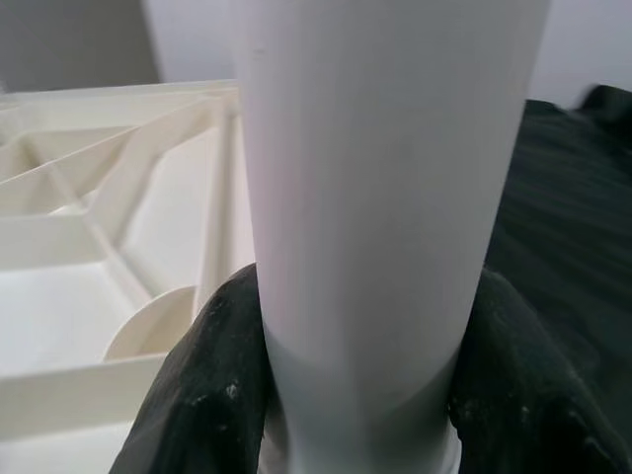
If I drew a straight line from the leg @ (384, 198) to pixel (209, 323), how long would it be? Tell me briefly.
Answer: About 3.5 cm apart.
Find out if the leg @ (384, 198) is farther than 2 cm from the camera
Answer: Yes
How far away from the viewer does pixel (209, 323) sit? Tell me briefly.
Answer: Looks like 6.5 cm.
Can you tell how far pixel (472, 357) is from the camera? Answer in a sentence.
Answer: It's roughly 6.2 cm from the lens.
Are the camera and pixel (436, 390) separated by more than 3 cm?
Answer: Yes
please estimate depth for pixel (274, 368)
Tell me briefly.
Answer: About 6.6 cm from the camera.
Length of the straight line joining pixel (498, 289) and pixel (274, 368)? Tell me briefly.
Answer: approx 4.0 cm
